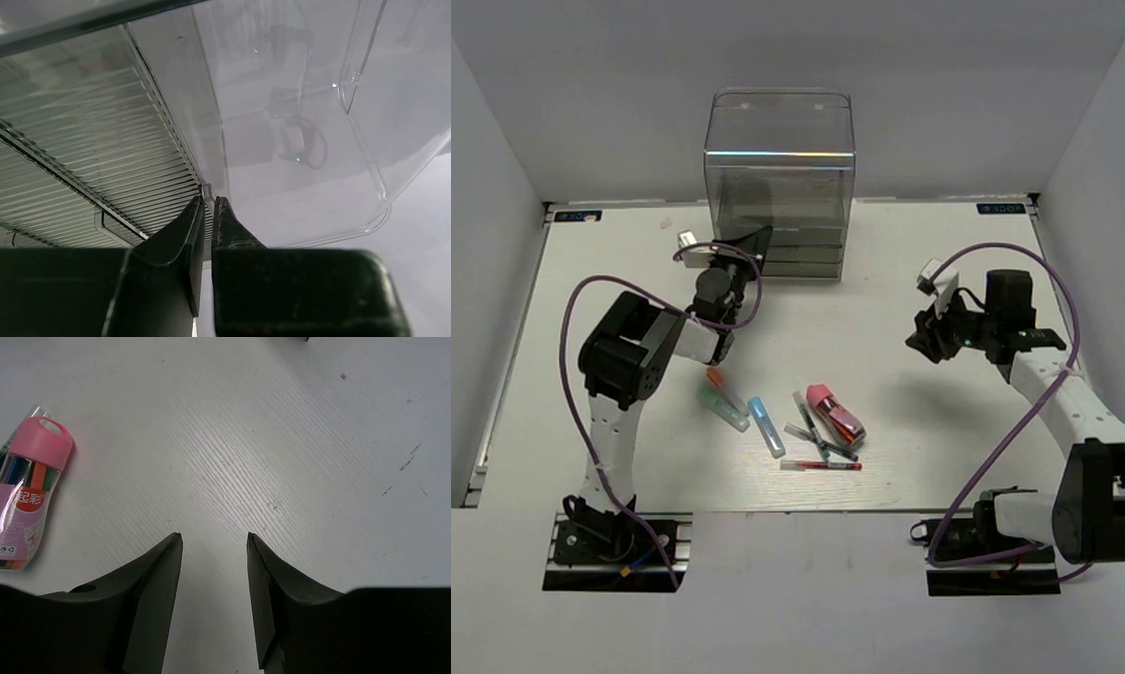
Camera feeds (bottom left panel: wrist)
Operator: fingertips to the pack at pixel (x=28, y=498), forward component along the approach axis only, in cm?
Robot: 6.8 cm.
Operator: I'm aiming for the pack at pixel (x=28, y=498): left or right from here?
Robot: Left.
